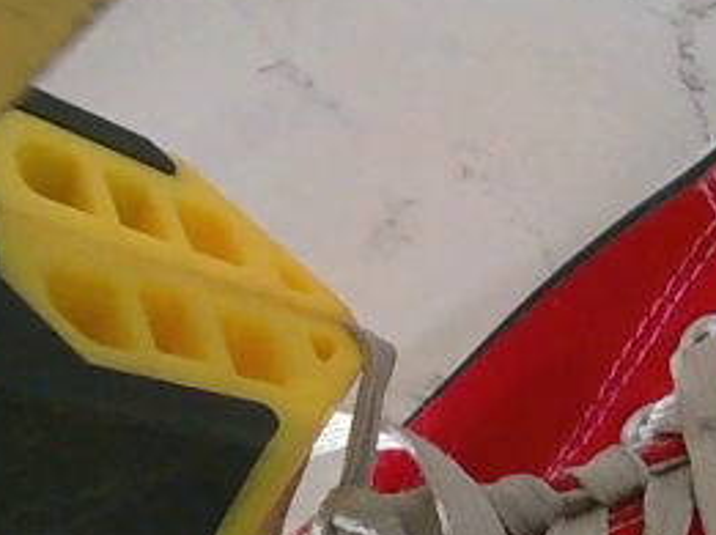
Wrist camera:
Query: Given the spot at pixel <434, 223> and the spot at pixel <86, 369>, return the one closer to the camera.
[A] the spot at pixel <434, 223>
[B] the spot at pixel <86, 369>
Result: B
Query: Given the spot at pixel <687, 517> and the spot at pixel <165, 363>, return the one closer to the camera.
[A] the spot at pixel <165, 363>
[B] the spot at pixel <687, 517>
Result: A
Query: Given the spot at pixel <665, 64> and the spot at pixel <23, 369>, return the one closer to the camera.
[A] the spot at pixel <665, 64>
[B] the spot at pixel <23, 369>
Result: B
Query: Estimate, in the real 3D scene, the distance from the spot at pixel <489, 426> to the spot at pixel <665, 64>.
[A] 5 cm
[B] 3 cm
[C] 17 cm
[D] 9 cm
Result: D
